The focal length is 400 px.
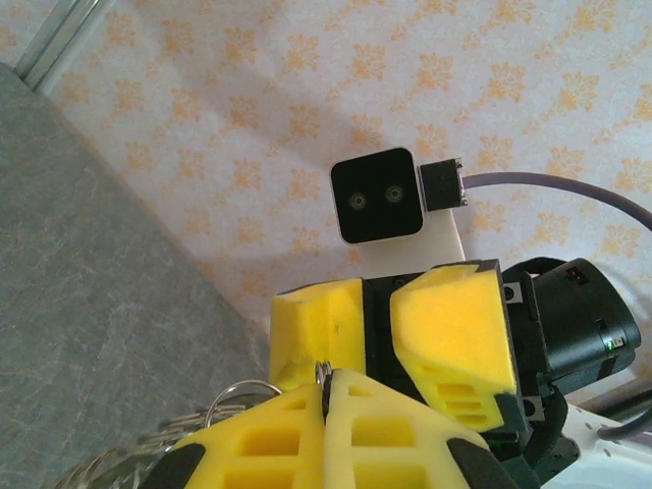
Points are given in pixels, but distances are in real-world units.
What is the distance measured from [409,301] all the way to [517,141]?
54.6 centimetres

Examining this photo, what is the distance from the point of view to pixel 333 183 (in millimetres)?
200

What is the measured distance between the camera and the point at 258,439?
0.071 m

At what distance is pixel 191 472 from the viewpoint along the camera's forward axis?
56mm

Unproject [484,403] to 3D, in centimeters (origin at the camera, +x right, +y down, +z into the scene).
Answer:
(4.6, 4.4, 11.1)

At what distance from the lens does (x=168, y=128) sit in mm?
636

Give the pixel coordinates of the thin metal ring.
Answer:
[324, 374]

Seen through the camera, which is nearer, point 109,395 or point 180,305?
point 109,395

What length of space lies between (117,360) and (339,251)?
353mm

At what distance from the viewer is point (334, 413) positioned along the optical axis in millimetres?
72

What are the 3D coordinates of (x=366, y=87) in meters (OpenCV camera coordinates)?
(0.064, -0.225, 0.568)

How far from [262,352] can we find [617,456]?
1.589 feet

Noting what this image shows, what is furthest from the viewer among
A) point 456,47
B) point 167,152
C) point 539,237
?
point 167,152

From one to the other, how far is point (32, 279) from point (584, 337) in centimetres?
49.4

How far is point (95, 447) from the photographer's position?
14.56 inches

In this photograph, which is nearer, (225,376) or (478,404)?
(478,404)

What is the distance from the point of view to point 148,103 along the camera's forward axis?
24.75 inches

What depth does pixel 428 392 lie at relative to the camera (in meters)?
0.114
